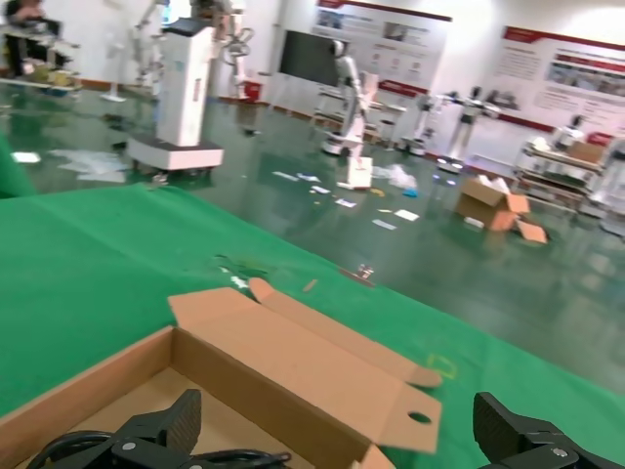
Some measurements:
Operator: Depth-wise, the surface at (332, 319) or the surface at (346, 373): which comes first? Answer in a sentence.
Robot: The surface at (346, 373) is nearer the lens.
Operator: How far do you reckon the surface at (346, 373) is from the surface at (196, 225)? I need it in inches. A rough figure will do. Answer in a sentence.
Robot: It comes to 18 inches.
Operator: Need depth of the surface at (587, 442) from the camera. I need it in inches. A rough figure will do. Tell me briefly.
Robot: Maybe 18 inches.
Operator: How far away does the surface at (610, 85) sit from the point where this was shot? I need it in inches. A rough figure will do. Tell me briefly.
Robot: 201 inches from the camera.
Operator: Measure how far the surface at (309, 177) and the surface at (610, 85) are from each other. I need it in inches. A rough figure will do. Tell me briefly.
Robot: roughly 173 inches
